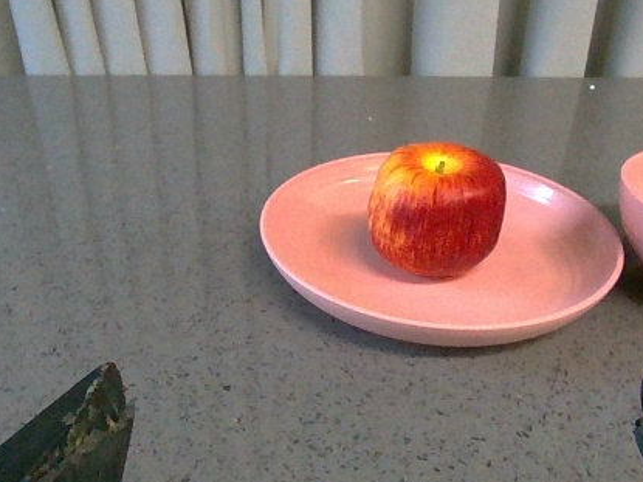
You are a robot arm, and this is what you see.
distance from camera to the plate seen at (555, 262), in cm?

About 34.4 cm.

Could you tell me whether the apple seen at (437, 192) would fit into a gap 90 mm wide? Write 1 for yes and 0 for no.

1

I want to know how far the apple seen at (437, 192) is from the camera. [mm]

Depth: 294 mm.

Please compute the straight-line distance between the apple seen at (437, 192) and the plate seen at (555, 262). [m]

Approximately 0.097 m.

